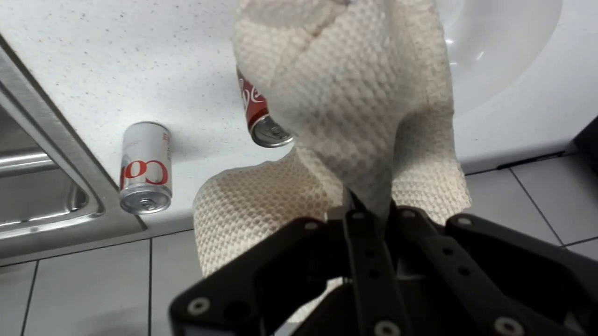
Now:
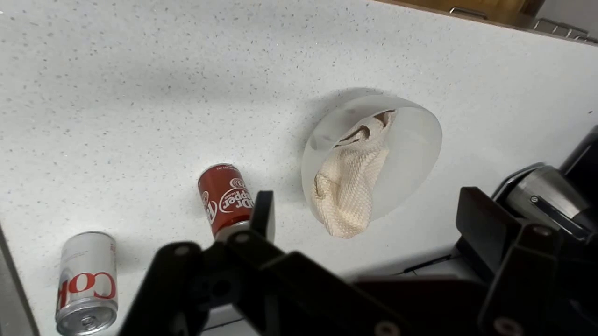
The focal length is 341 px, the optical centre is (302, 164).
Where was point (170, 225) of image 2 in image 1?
[219, 115]
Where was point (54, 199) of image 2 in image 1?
[99, 90]
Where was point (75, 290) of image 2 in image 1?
[130, 175]
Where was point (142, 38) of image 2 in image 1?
out of view
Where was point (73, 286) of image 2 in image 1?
[128, 172]
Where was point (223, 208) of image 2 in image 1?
[255, 97]
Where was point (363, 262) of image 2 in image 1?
hidden
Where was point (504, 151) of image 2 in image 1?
out of view
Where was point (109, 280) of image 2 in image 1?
[160, 168]
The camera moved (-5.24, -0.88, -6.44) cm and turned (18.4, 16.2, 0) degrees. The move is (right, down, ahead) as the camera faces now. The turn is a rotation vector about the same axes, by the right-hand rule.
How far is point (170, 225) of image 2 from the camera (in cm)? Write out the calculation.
Same point in image 1: (219, 115)
Lens distortion: small
Without the rotation = (219, 115) rotated by (-18.4, -16.2, 0) degrees = (104, 227)
Shift in x = 104 - 170 = -66 px
Pixels from centre = 104 - 302 = -198 px
Depth = (focal length · move right - pixels from centre · move ahead) / shift = (341 · (-5.24) - (-198) · (-6.44)) / (-66) = (-1786.84 - 1275.12) / (-66) = -3061.96 / (-66) = 46.4 cm
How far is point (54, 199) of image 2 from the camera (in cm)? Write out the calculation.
Same point in image 1: (99, 90)
Lens distortion: small
Without the rotation = (99, 90) rotated by (-18.4, -16.2, 0) degrees = (-56, 197)
Shift in x = -56 - 54 = -110 px
Pixels from centre = -56 - 302 = -358 px
Depth = (focal length · move right - pixels from centre · move ahead) / shift = (341 · (-5.24) - (-358) · (-6.44)) / (-110) = (-1786.84 - 2305.52) / (-110) = -4092.36 / (-110) = 37.2 cm
